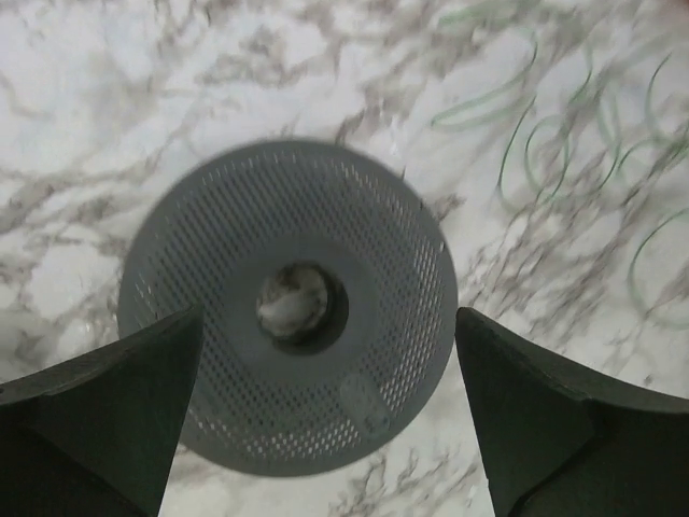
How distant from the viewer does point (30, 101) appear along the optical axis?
26.8cm

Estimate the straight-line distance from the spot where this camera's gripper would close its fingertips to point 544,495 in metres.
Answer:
0.085

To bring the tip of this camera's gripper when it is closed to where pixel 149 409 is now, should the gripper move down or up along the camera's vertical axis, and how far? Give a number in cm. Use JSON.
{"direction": "down", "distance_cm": 1.9}

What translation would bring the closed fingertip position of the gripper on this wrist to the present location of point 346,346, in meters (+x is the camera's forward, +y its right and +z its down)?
(0.106, 0.006, 0.031)

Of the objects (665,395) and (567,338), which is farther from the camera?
(567,338)

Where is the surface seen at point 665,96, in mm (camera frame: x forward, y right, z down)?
(401, 305, -161)

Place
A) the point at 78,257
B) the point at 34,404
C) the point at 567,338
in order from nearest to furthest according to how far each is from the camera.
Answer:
the point at 34,404
the point at 78,257
the point at 567,338

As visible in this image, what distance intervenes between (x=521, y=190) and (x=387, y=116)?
133 mm

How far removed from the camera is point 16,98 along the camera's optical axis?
0.873 ft

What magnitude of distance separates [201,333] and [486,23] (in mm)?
346

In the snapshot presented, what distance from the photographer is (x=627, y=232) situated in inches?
15.41

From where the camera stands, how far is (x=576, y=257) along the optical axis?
0.377 meters

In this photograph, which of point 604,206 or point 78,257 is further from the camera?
point 604,206

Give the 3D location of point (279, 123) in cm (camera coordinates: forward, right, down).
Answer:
(30.8, -5.0, -10.3)

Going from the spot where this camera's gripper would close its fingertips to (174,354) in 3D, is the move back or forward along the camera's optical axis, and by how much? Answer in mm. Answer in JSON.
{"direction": "back", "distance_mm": 26}

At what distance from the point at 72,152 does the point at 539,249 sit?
36.6cm

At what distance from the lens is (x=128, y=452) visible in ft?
0.320

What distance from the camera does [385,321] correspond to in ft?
0.855

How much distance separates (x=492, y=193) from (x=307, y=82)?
17.5cm

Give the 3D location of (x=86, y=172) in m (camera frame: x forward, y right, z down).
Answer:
(0.277, -0.173, -0.060)

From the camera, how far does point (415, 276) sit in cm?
26.5

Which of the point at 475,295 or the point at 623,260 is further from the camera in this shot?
the point at 623,260

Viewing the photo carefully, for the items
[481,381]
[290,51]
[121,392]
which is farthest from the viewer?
[290,51]

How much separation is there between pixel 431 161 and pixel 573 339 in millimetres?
207

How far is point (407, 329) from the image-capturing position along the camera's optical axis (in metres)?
0.264

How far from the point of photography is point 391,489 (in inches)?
13.18

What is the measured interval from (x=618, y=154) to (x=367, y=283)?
0.295 meters
